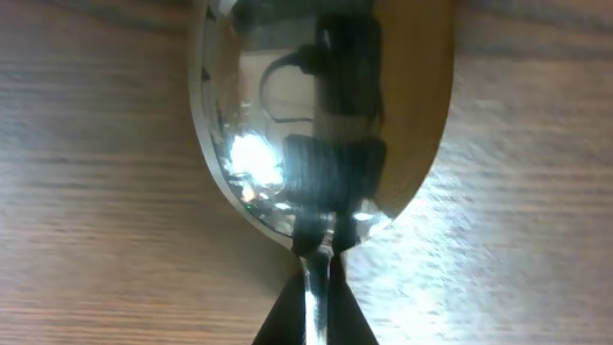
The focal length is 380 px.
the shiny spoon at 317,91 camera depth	6.5 centimetres.
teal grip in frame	No.
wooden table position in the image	50,184
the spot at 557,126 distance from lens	7.2 centimetres.
